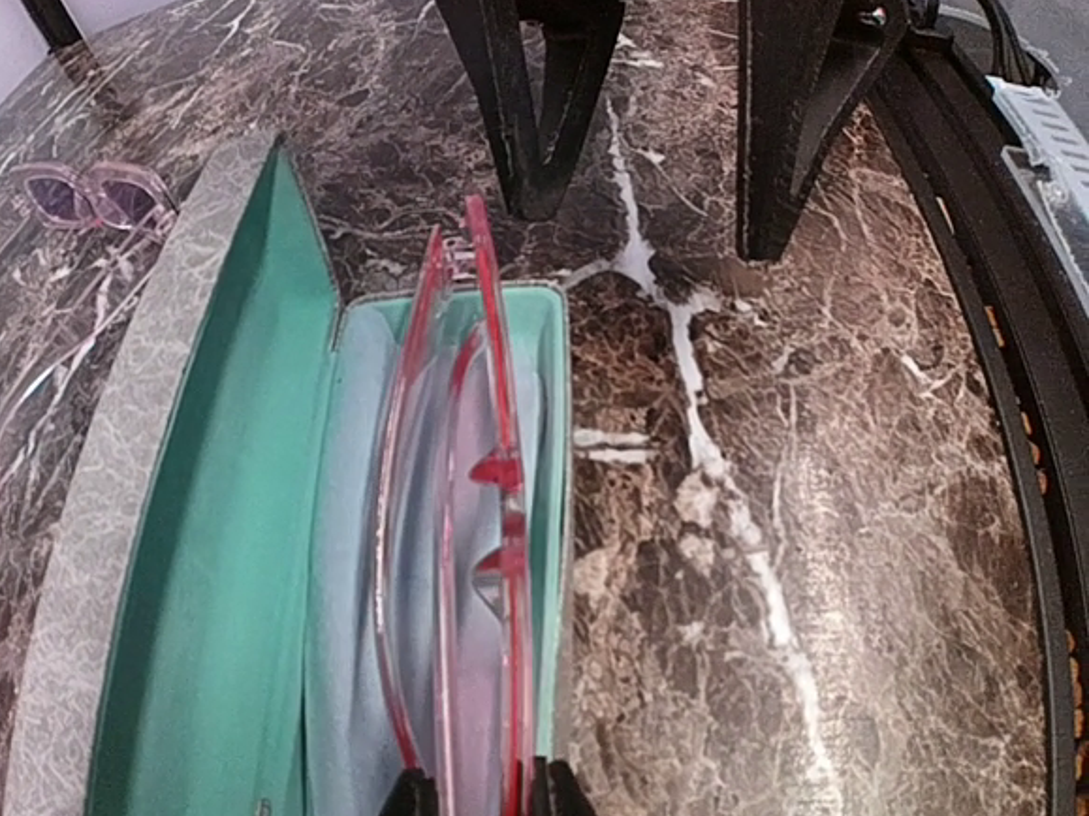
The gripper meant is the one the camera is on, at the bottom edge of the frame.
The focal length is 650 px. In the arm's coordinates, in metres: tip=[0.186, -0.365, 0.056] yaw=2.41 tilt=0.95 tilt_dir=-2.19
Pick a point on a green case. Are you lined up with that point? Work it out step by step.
Green case: at (196, 773)
Where the gripper would land, going straight down: (520, 789)
Gap right in the image ~ -0.063 m
Gap up in the image ~ 0.000 m
Image right, in the arm's axes = (cos(yaw), sin(yaw)) = (cos(2.41), sin(2.41)) = (-0.744, 0.668)
Image up, in the arm's axes = (-sin(yaw), cos(yaw)) = (-0.668, -0.744)
Move = gap right * image right + gap up * image up = -0.063 * (-0.744, 0.668) + 0.000 * (-0.668, -0.744) = (0.047, -0.042) m
Target = tip + move = (0.186, -0.365) + (0.047, -0.042) = (0.233, -0.407) m
Length of the move = sqrt(0.047**2 + (-0.042)**2) = 0.063 m
Lined up (within 0.02 m)? 0.063 >= 0.02, so no
